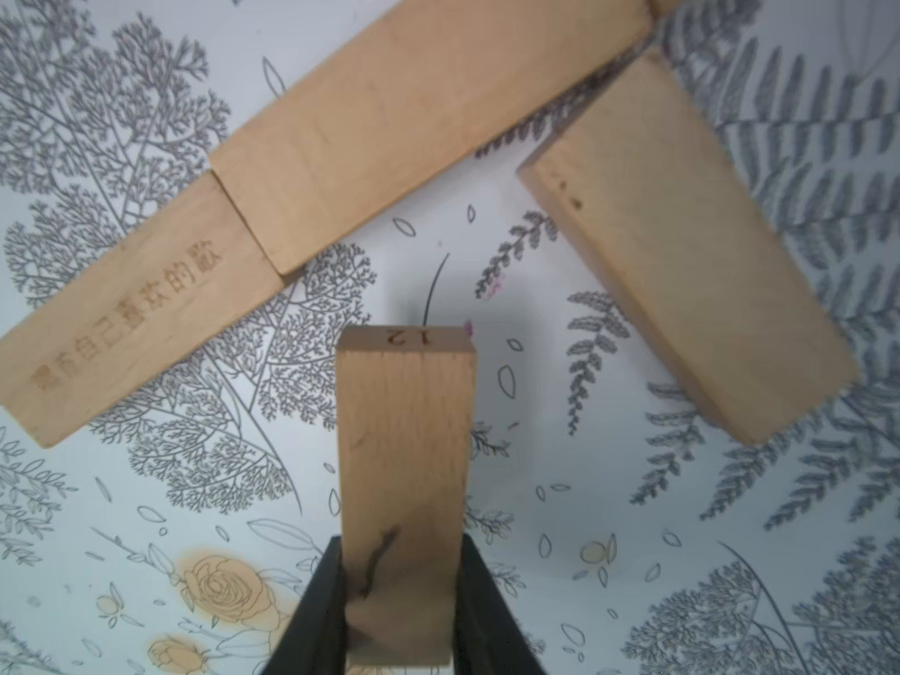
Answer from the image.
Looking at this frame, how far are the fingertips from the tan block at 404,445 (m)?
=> 0.041 metres
